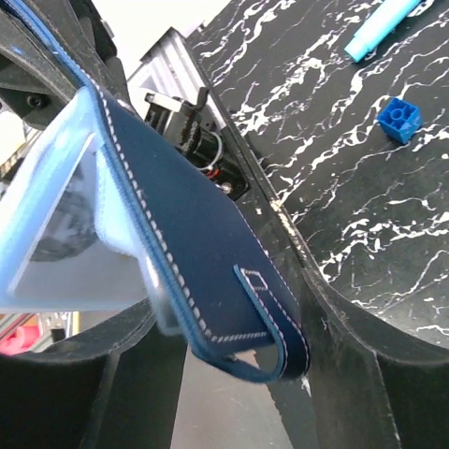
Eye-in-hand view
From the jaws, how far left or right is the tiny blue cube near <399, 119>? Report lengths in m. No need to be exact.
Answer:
right: 0.17m
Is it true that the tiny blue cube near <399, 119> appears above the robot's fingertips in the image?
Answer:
yes
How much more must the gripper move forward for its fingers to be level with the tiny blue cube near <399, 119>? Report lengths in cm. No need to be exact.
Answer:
28cm
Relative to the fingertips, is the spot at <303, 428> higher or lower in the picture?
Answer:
lower
